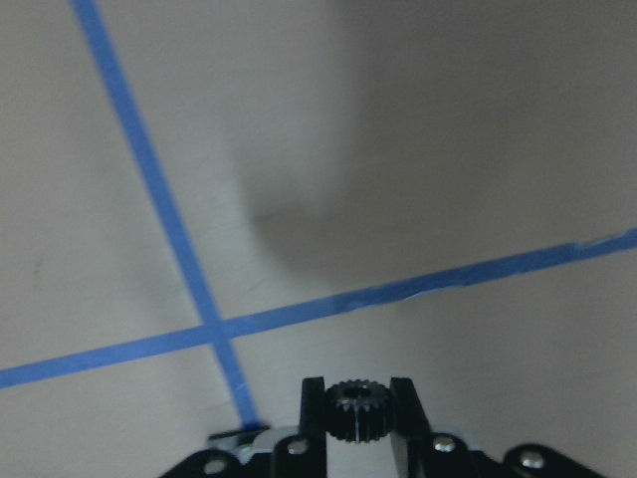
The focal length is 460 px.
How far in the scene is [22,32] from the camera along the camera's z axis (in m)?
0.192

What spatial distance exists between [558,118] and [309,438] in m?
0.170

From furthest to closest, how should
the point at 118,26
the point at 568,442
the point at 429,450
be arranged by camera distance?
the point at 568,442
the point at 118,26
the point at 429,450

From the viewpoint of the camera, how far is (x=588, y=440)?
0.242 meters

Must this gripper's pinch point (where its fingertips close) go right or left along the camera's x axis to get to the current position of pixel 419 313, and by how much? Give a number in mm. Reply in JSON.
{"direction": "right", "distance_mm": 35}

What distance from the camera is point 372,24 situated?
7.51 inches

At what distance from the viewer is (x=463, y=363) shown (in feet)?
0.757

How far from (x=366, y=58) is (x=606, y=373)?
194mm

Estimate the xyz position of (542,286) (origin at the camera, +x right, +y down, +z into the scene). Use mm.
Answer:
(106, 22, 220)

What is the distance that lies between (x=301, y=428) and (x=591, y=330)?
0.572ft

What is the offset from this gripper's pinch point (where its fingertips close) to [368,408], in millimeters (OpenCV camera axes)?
(1, -9, -27)

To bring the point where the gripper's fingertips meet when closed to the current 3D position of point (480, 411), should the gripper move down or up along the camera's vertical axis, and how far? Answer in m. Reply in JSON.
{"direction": "down", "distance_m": 0.031}

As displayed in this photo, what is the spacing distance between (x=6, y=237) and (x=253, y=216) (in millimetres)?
117

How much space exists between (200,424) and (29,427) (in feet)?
0.298

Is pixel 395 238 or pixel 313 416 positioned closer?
pixel 313 416

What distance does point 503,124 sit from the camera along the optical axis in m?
0.201

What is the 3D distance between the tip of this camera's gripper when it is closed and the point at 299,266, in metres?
0.077

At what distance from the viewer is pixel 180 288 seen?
0.726ft

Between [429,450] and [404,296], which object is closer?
[429,450]

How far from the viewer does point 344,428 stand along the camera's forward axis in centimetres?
12.9

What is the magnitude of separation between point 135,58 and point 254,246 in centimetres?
9.5

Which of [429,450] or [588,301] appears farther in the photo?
[588,301]

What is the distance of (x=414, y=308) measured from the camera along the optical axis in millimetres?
223

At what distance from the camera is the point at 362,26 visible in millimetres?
191

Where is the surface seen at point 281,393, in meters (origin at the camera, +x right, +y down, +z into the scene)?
(-0.020, 0.078, 0.236)

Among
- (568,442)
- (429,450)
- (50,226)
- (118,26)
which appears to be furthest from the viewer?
(568,442)

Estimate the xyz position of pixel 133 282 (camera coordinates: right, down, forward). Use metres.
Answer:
(-0.089, 0.020, 0.221)
